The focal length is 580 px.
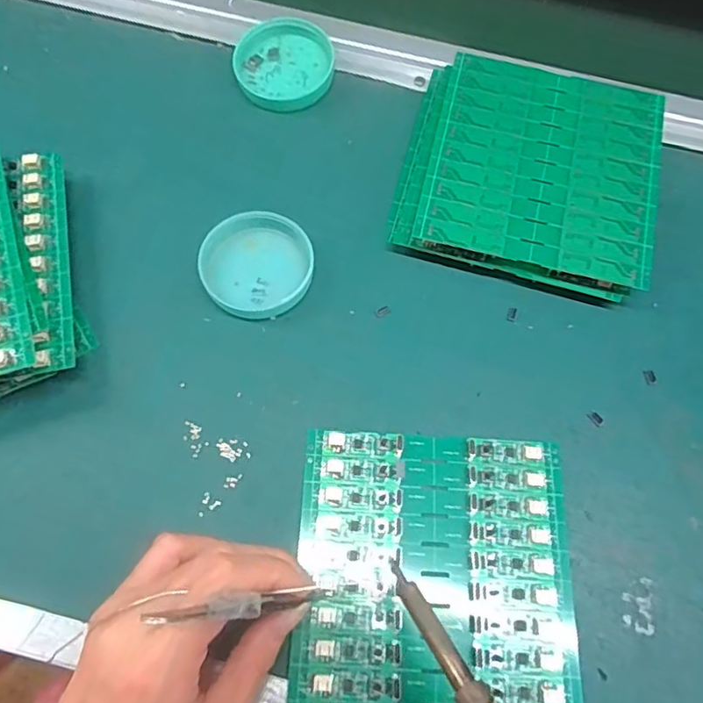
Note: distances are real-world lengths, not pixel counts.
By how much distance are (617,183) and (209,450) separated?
0.282m

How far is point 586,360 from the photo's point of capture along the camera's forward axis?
0.335 meters

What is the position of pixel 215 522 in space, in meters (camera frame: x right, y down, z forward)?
(-0.069, 0.086, 0.293)

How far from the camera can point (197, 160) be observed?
37.4 cm

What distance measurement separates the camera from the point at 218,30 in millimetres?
416

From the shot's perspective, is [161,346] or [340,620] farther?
[161,346]

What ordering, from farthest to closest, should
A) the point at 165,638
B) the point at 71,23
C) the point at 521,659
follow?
the point at 71,23 → the point at 521,659 → the point at 165,638

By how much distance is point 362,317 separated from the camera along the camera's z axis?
0.338m

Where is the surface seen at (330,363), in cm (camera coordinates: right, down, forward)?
(-1.2, 0.7, 32.8)

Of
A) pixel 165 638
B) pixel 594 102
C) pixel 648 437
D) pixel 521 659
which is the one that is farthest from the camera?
pixel 594 102

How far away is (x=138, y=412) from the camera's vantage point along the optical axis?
312 mm

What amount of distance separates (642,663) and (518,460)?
0.109 m

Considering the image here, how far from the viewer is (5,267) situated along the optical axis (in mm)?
295

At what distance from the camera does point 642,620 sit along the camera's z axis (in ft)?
0.935

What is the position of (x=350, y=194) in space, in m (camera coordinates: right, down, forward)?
(-0.001, -0.100, 0.371)

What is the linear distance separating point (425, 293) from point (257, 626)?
0.198 metres

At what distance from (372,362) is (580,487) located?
12.9cm

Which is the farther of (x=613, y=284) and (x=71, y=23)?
(x=71, y=23)

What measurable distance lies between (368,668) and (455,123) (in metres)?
0.305

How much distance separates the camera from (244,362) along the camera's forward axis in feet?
1.069

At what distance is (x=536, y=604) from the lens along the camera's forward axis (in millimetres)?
282

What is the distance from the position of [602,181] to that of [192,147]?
0.842 ft

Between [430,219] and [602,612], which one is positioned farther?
[430,219]
